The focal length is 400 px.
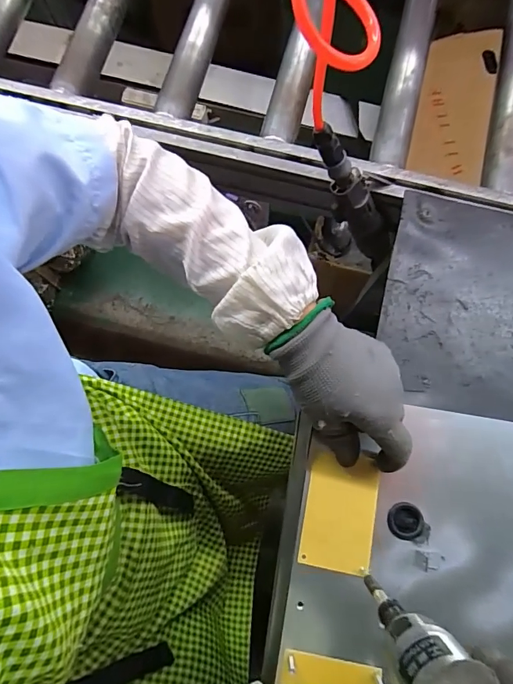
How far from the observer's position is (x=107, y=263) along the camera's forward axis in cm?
124.5

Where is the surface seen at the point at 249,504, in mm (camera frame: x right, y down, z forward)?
(-11, 255, 636)

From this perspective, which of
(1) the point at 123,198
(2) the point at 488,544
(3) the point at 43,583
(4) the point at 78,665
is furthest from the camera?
(4) the point at 78,665

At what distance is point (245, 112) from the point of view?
79.6 centimetres

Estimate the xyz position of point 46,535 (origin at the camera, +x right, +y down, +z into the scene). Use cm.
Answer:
(-12.8, 11.8, 24.7)

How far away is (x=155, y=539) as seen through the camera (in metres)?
0.445

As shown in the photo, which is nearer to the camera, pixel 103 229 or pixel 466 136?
pixel 103 229

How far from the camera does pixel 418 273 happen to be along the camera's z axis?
1.481 feet

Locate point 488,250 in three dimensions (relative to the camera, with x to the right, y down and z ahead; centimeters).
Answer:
(26.3, -10.3, 45.7)

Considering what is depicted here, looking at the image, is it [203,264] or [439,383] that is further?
[439,383]

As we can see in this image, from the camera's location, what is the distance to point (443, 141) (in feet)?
2.369

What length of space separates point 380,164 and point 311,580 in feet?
1.510

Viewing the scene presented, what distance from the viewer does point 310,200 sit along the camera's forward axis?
54.3 cm

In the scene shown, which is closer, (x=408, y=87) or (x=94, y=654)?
(x=94, y=654)

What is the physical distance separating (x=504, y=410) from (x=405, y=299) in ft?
0.492

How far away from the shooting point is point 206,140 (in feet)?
1.676

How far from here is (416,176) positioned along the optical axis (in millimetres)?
492

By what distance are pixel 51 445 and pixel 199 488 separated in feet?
1.105

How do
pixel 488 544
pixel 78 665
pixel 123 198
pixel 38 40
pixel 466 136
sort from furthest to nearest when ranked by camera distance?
pixel 38 40
pixel 466 136
pixel 78 665
pixel 488 544
pixel 123 198

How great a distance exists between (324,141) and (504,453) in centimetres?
33.6

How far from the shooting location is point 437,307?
17.48 inches

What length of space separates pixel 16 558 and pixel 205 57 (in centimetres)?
62.2

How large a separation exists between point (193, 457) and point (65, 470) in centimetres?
30.1
